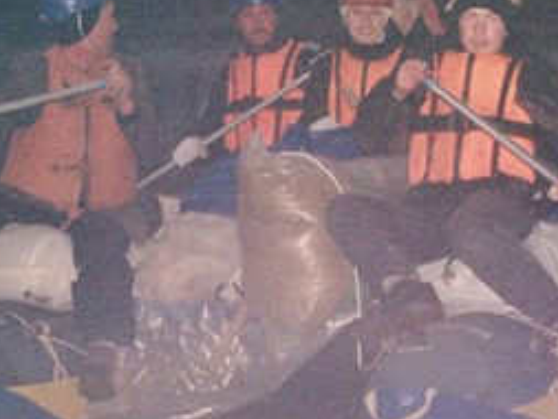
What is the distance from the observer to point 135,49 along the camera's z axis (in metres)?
33.5

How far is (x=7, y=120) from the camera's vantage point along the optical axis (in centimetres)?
748

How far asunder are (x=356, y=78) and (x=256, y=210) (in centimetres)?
115

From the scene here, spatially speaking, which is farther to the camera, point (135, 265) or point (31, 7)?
point (31, 7)

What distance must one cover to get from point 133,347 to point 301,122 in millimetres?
1480

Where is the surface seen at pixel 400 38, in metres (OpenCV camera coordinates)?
(0.61, -0.86, 8.22)

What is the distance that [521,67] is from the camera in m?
7.02

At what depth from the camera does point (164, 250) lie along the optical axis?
750cm

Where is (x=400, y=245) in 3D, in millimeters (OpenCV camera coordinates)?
(508, 152, 6940)

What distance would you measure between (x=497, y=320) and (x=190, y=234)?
1567mm

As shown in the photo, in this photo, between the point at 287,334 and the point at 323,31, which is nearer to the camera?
the point at 287,334

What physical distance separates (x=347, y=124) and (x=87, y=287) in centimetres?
162

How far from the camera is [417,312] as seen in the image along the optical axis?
6.54 meters

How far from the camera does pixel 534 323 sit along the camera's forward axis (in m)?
6.81

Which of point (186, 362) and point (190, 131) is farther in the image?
point (190, 131)

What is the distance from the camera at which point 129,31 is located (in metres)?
35.3

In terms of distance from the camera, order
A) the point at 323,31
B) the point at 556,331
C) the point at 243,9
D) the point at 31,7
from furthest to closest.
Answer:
1. the point at 31,7
2. the point at 323,31
3. the point at 243,9
4. the point at 556,331

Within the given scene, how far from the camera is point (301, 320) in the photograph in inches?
282

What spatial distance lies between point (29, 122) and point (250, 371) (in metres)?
1.54

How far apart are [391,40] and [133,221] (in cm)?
159

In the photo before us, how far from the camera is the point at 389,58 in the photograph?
314 inches

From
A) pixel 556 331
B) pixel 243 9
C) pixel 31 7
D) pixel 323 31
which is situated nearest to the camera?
pixel 556 331

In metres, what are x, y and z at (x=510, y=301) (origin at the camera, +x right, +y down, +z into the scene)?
(0.94, 0.37, 6.75)
